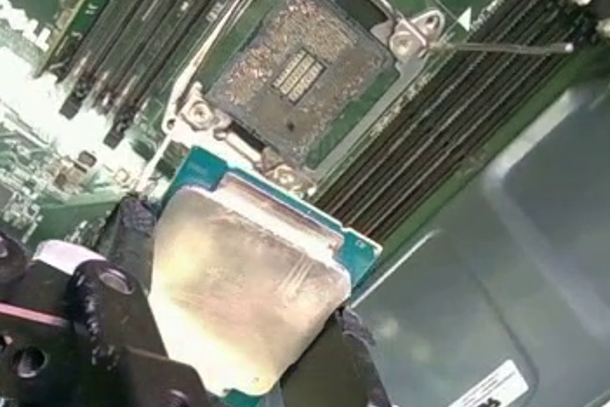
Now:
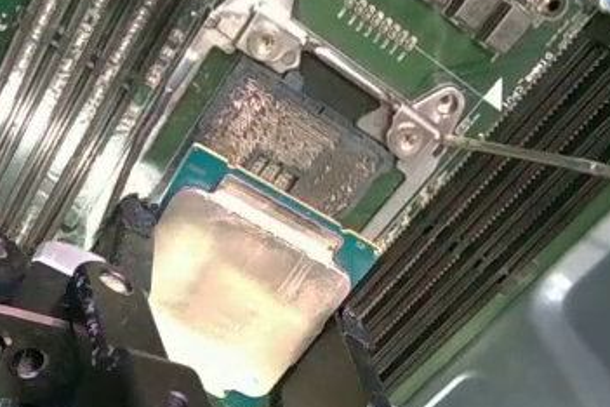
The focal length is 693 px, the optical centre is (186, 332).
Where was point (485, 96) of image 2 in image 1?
[459, 19]
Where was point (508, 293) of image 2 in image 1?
[466, 171]
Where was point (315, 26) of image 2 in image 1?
out of view
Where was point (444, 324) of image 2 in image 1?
[418, 193]
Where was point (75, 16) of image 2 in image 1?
out of view
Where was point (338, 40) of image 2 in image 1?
out of view
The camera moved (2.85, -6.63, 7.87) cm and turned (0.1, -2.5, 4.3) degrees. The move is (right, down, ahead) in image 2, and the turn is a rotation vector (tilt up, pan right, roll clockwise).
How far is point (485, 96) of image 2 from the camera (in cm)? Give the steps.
Match in image 1: (459, 19)
Lens distortion: small
With the camera's turn undone = (459, 19) rotated by (-0.1, 2.5, -4.3) degrees = (469, -6)
Shift in y = -6 - 96 = -102 px
Pixels from centre = -6 - 332 = -338 px
Depth = (focal length · move down - pixels from centre · move ahead) / shift = (693 · (-6.63) - (-338) · 7.87) / (-102) = (-4594.59 - (-2660.06)) / (-102) = -1934.53 / (-102) = 19.0 cm
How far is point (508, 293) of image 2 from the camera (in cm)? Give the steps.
Match in image 1: (466, 171)
Lens distortion: small
With the camera's turn undone = (466, 171) rotated by (-0.1, 2.5, -4.3) degrees = (488, 147)
Shift in y = 147 - 293 = -146 px
Pixels from centre = 147 - 332 = -185 px
Depth = (focal length · move down - pixels from centre · move ahead) / shift = (693 · (-6.63) - (-185) · 7.87) / (-146) = (-4594.59 - (-1455.95)) / (-146) = -3138.64 / (-146) = 21.5 cm
